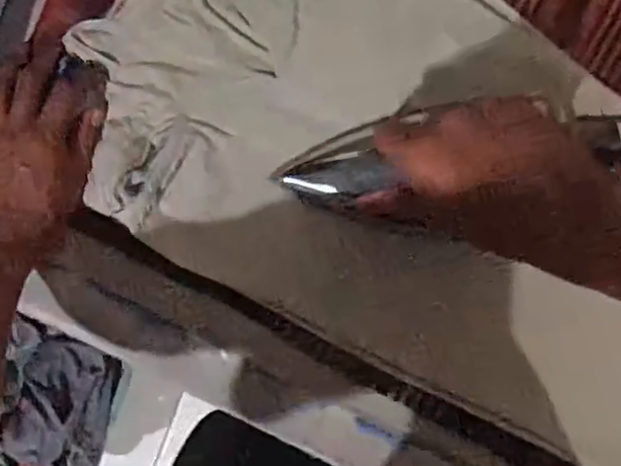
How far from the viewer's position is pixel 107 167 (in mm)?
514

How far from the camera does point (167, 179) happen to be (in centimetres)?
51.3

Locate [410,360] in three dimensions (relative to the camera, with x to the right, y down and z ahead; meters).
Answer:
(0.071, 0.097, 0.546)

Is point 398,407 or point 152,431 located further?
point 152,431

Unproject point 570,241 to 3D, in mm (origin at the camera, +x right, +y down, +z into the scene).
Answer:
(131, 4, 392)

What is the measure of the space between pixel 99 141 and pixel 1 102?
85 mm

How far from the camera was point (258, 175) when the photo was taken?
0.53m

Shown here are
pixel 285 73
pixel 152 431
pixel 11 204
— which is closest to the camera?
pixel 11 204

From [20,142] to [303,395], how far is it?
30.2cm

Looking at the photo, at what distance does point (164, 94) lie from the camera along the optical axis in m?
0.53

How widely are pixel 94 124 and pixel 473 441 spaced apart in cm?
37.9

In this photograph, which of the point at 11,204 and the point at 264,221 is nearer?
the point at 11,204

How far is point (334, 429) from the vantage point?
0.55 m

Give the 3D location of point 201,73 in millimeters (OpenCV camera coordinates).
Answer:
(-89, -130, 531)

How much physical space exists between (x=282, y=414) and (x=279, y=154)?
209 millimetres

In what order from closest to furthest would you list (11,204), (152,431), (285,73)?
(11,204)
(285,73)
(152,431)

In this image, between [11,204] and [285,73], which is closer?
[11,204]

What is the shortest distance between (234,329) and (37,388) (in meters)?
0.65

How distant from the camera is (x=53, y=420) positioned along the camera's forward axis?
101.0cm

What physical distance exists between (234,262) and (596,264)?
0.25 m

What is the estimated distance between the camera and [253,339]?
1.789ft

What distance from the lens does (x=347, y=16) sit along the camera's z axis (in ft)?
1.76

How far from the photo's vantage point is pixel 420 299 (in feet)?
1.78
